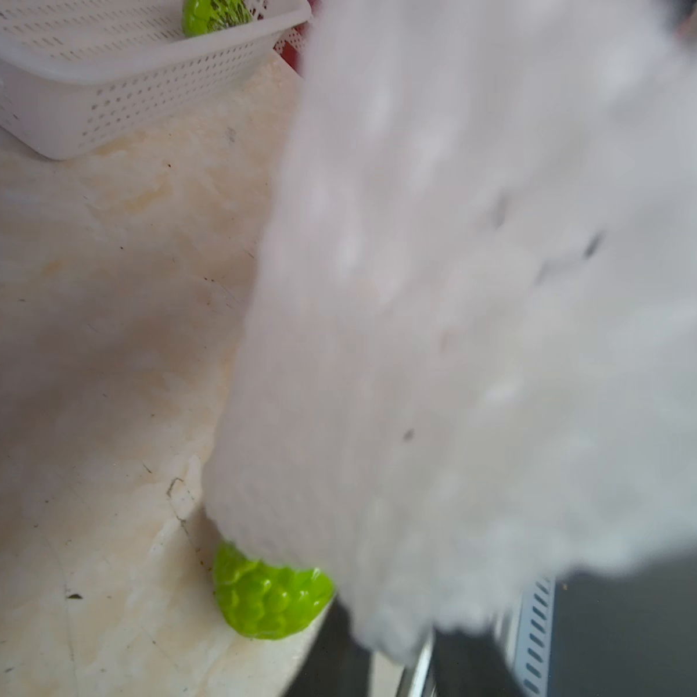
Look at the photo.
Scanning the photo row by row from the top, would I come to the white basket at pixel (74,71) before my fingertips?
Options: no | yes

yes

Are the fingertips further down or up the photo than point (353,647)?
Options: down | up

up

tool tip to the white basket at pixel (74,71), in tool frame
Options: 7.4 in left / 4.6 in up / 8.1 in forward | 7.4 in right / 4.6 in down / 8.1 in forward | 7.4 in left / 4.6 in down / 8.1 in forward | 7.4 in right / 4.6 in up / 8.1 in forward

7.4 in left / 4.6 in up / 8.1 in forward

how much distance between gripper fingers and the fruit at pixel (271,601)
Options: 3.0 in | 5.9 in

5.9 in

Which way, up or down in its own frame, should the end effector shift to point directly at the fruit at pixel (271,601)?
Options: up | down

down

